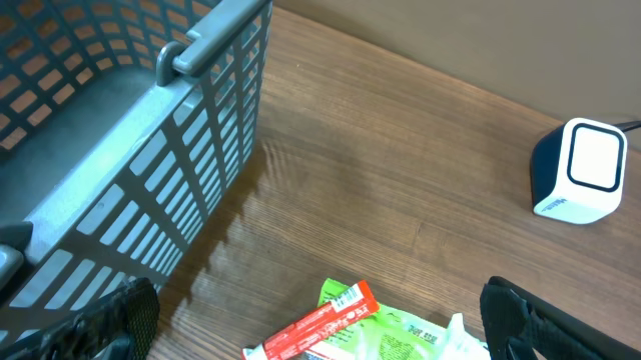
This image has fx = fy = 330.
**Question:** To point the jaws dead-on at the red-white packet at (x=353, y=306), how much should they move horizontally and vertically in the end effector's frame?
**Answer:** 1.3 inches right and 7.6 inches down

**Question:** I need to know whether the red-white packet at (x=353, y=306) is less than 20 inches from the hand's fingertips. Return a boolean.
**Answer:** true

